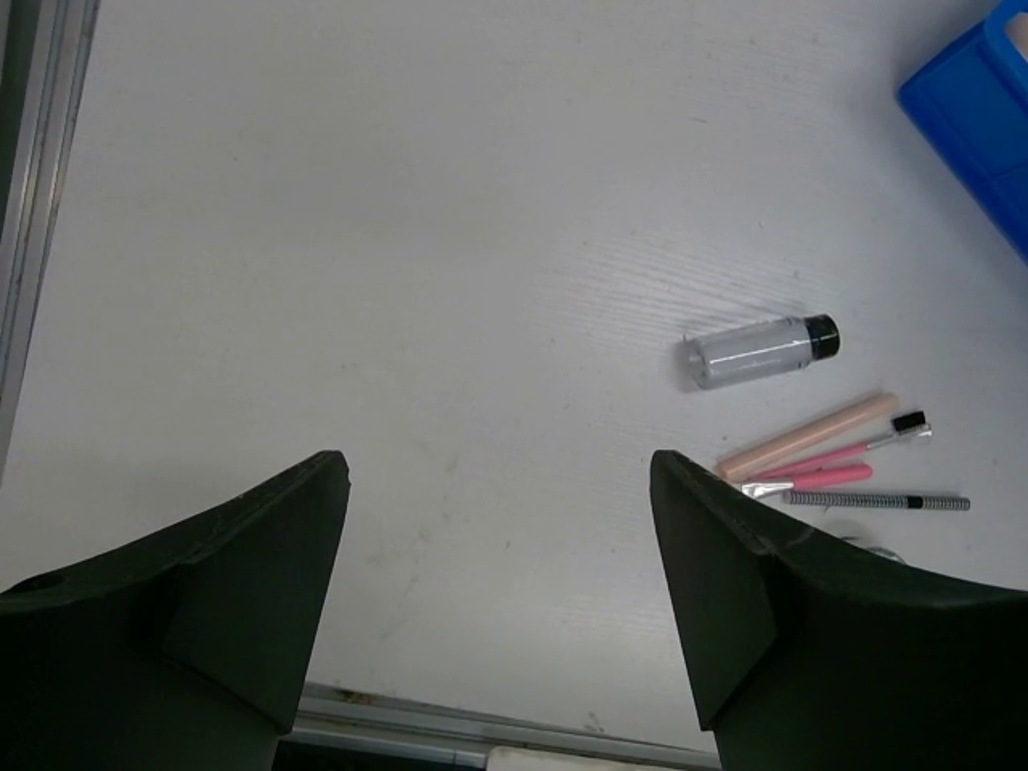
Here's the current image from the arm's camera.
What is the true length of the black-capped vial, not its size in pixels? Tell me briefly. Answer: around 0.096 m
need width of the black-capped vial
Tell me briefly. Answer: Close to 0.033 m.
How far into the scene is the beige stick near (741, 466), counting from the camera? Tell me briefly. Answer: Approximately 0.423 m.
